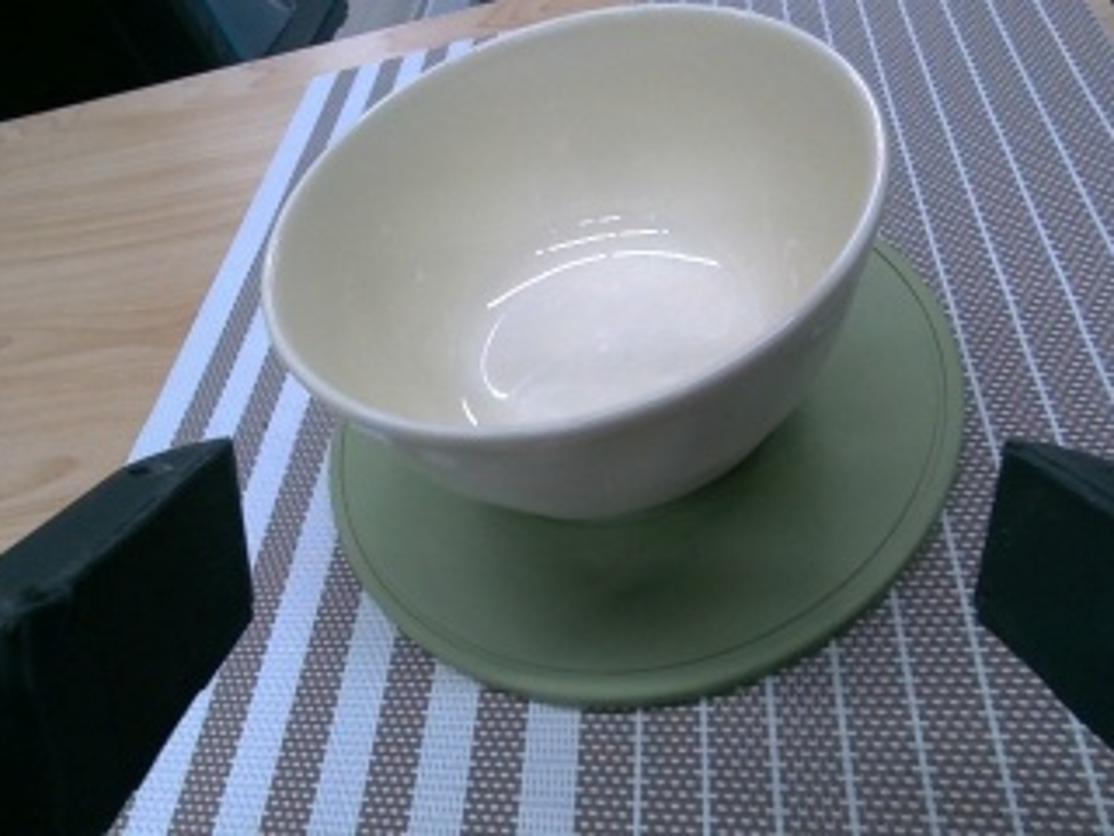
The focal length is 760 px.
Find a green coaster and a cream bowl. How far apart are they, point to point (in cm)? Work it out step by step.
Green coaster: pixel (840, 559), depth: about 15.5 cm
Cream bowl: pixel (579, 262), depth: about 20.1 cm
Offset in the image plane: about 8.7 cm
Depth offset = 20.1 - 15.5 = 4.6 cm
Straight-line distance = sqrt(offset in the image plane^2 + depth offset^2) = sqrt(8.7^2 + 4.6^2) = 9.8 cm
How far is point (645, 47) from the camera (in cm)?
17.3
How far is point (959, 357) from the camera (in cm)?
17.4
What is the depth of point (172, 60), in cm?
130.0
